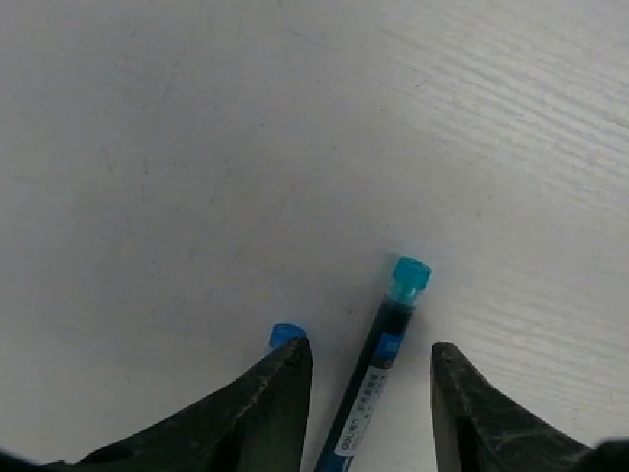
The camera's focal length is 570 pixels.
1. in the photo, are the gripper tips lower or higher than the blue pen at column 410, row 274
The gripper tips are lower in the photo.
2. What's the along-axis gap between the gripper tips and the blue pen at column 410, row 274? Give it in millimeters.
About 17 mm along the axis.
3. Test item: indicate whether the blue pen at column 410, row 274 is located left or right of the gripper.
It's right for the blue pen at column 410, row 274.
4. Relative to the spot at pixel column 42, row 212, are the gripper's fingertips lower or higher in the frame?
The gripper's fingertips are lower in the frame.
